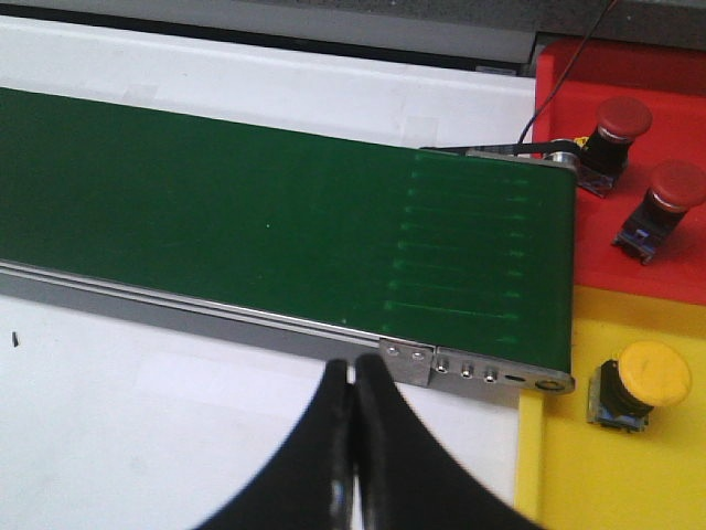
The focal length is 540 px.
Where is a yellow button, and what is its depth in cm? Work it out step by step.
Location: (655, 374)
Endpoints: (654, 341), (654, 405)
Span in pixels = 405 - 341 = 64 px
Physical span ≈ 3.6 cm
Distance = focal length × physical span / span in pixels = 540 × 3.6 / 64 = 30.4 cm
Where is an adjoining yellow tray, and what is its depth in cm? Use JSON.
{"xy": [587, 475], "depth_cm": 34.4}
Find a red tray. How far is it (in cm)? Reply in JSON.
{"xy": [665, 77], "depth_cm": 49.3}
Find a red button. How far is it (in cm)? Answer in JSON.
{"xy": [623, 116], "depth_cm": 39.6}
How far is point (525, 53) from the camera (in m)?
0.517
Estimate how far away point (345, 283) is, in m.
0.346
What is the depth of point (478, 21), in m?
0.483
